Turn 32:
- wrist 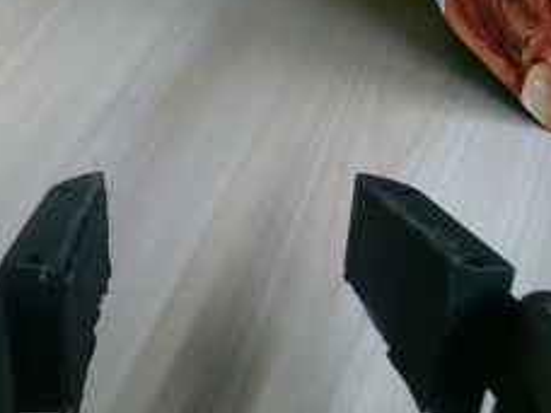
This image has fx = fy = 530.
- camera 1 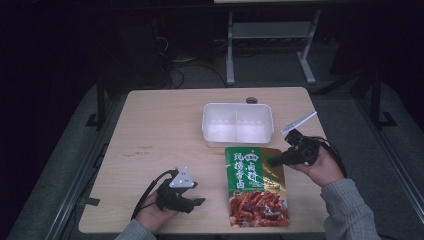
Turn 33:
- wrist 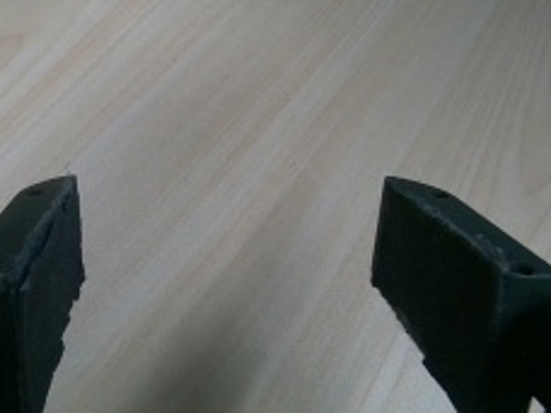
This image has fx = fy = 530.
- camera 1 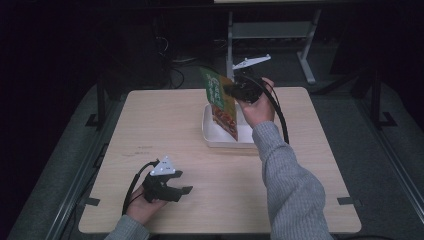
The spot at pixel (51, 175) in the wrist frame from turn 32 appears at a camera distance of 142 mm.
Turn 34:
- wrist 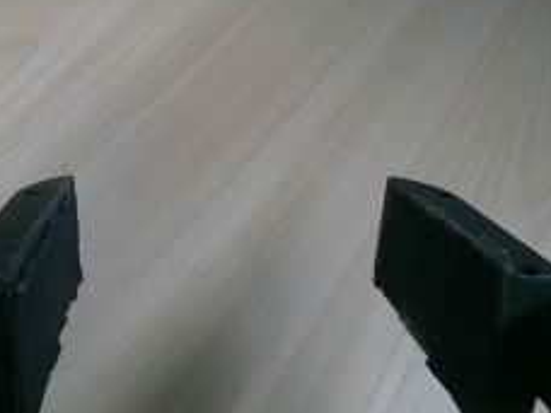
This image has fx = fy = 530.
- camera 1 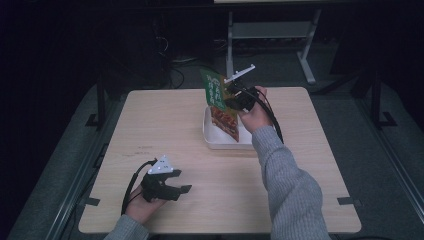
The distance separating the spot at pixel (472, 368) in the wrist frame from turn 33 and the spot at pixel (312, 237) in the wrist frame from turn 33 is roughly 82 mm.
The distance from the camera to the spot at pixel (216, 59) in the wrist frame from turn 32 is 166 mm.
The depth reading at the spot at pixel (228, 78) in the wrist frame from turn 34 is 184 mm.
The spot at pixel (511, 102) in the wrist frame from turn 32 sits 179 mm from the camera.
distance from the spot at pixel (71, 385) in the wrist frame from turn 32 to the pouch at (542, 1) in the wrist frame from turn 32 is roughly 162 mm
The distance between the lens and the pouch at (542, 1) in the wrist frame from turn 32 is 163 mm.
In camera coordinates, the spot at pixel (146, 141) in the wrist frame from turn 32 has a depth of 151 mm.
